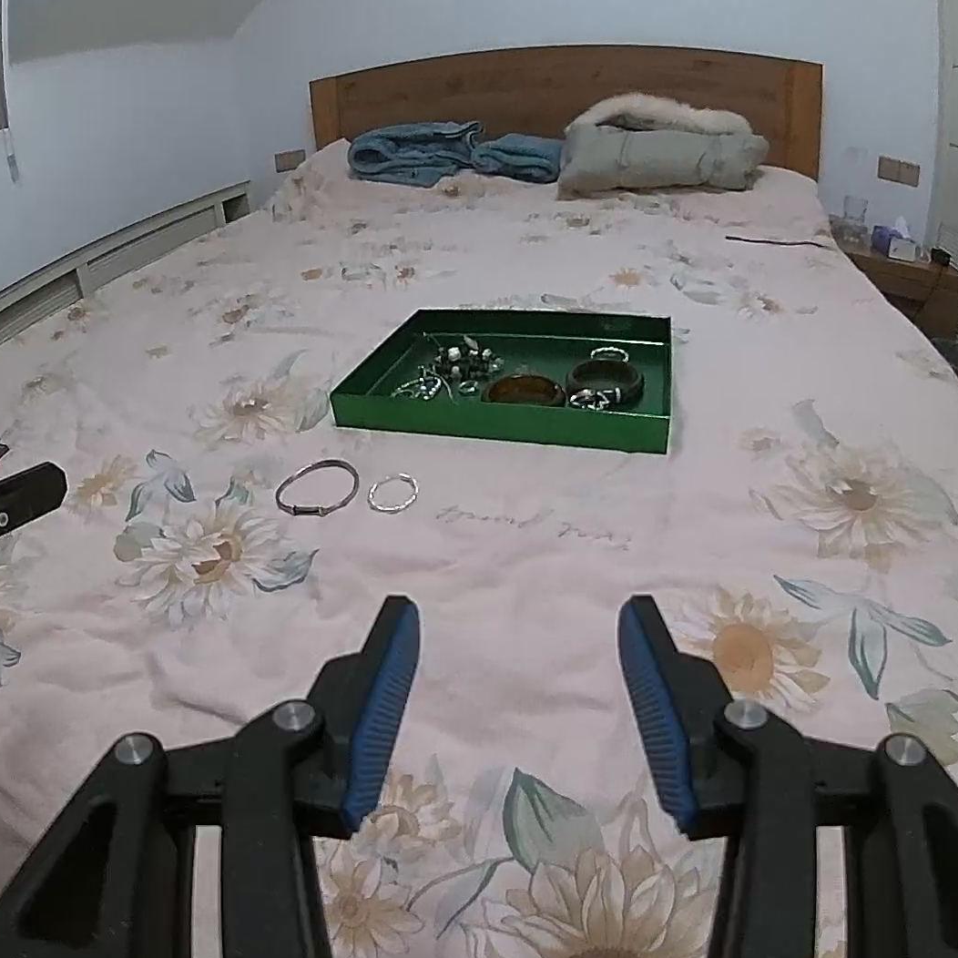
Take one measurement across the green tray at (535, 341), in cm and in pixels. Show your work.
Actual size ~ 31.1 cm
Edge pixels: (361, 362), (670, 386)
Size in pixels = sqrt((670 - 361)**2 + (386 - 362)**2) = 310 px
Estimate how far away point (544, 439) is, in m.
0.455
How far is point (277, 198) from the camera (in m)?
1.560
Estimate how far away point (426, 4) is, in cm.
149.7
